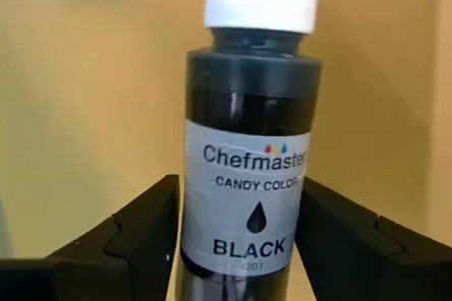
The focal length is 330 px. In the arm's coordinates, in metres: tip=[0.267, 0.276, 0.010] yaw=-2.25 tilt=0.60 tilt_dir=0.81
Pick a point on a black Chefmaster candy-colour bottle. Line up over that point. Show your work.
Black Chefmaster candy-colour bottle: pixel (247, 159)
Where the gripper would land: (243, 195)
Offset right in the image: about 0.013 m
Offset up in the image: about 0.023 m
Image right, in the arm's axes = (cos(yaw), sin(yaw)) = (cos(-2.25), sin(-2.25)) = (-0.628, -0.778)
Image up, in the arm's axes = (-sin(yaw), cos(yaw)) = (0.778, -0.628)
Move = offset right * image right + offset up * image up = 0.013 * (-0.628, -0.778) + 0.023 * (0.778, -0.628) = (0.010, -0.025) m
Goal = tip + move = (0.267, 0.276) + (0.010, -0.025) = (0.277, 0.251) m
Length of the move = sqrt(0.010^2 + (-0.025)^2) = 0.027 m
Lined up before moving (within 0.02 m)? 0.027 >= 0.02, so no
